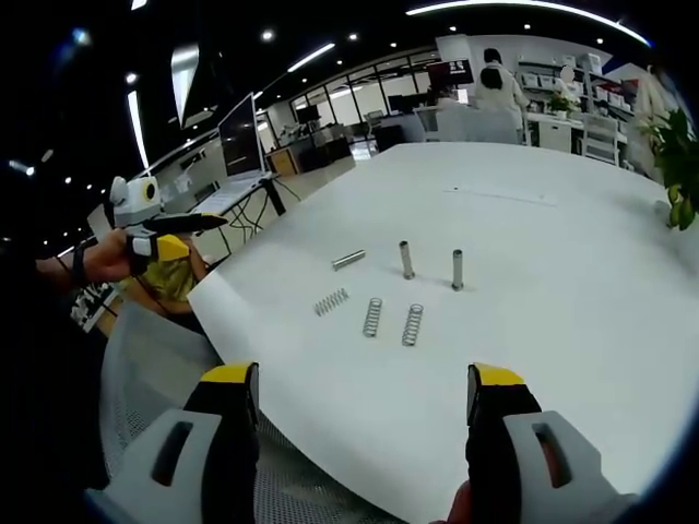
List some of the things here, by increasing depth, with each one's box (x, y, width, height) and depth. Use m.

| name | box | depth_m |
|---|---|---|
| metal cylindrical pin | [452, 250, 11, 41] | 0.252 |
| metal spring | [402, 303, 22, 43] | 0.259 |
| metal spring | [363, 298, 19, 39] | 0.298 |
| metal cylindrical pin | [400, 241, 15, 38] | 0.324 |
| metal spring | [313, 288, 37, 29] | 0.336 |
| metal cylindrical pin | [332, 250, 34, 21] | 0.393 |
| white chair | [415, 107, 27, 35] | 1.884 |
| black computer monitor | [297, 106, 23, 18] | 4.284 |
| black computer monitor | [404, 94, 24, 17] | 4.309 |
| black computer monitor | [388, 95, 17, 19] | 4.386 |
| white chair | [364, 110, 20, 24] | 4.623 |

